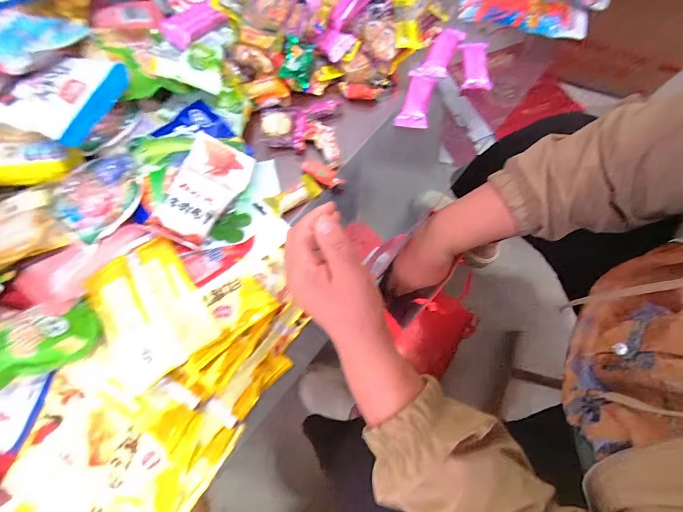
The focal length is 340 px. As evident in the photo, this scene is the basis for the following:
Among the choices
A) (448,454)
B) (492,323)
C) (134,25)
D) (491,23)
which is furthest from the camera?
(492,323)

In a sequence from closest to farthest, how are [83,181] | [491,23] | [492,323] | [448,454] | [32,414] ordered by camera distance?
[448,454] < [32,414] < [83,181] < [491,23] < [492,323]

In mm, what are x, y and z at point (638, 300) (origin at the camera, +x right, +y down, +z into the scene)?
(252, 38, 288)

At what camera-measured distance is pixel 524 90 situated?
96.2 centimetres

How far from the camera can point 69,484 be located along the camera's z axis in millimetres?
327

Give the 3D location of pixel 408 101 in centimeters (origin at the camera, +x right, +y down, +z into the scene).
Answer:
(9.6, -22.1, 48.6)

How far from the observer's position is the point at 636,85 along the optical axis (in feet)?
3.27

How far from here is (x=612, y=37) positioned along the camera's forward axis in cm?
89.8

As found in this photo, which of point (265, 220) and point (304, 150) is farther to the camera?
point (304, 150)

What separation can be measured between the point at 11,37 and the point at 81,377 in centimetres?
36.1

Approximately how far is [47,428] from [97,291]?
0.449ft

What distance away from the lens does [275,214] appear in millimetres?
440

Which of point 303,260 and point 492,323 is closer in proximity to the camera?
point 303,260

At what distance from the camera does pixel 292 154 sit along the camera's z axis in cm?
48.4

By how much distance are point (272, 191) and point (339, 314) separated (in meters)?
0.28

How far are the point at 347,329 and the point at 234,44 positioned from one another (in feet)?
1.46

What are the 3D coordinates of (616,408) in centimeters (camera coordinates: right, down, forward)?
(21.3, 11.8, 26.2)

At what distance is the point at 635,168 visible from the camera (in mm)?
327

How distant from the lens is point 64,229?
0.40 metres

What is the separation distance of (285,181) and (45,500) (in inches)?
17.33

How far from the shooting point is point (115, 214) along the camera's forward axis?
0.40 m

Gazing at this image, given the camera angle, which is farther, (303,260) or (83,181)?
(83,181)

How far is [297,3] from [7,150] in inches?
16.35
